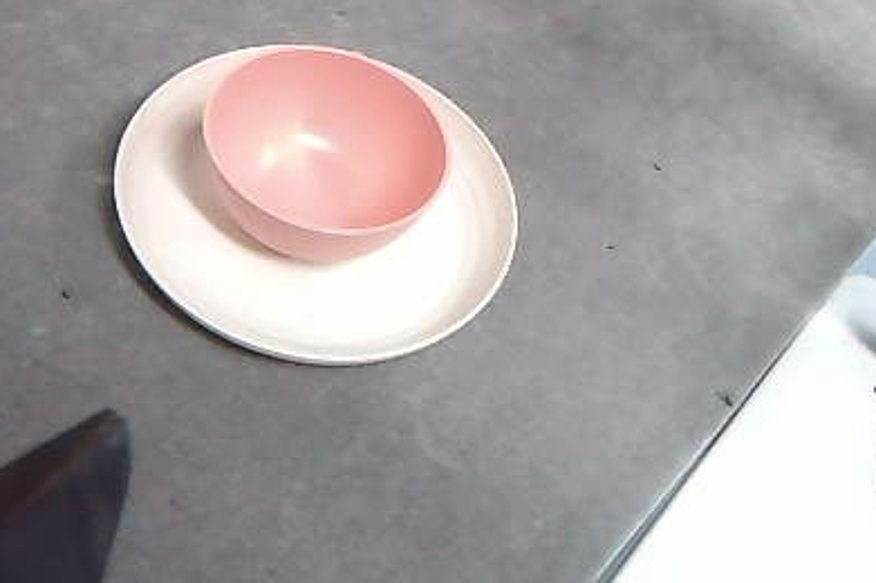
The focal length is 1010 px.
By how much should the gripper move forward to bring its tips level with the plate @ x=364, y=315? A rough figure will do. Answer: Something like 13 in.
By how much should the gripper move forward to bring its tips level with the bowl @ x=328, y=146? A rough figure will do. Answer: Something like 16 in.
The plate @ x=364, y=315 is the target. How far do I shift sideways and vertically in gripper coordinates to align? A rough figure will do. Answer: It's 3 in left and 6 in down.
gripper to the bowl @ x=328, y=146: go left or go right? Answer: Left!
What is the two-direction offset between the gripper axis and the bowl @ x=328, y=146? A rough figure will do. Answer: Move the gripper 4 in left and 4 in down.
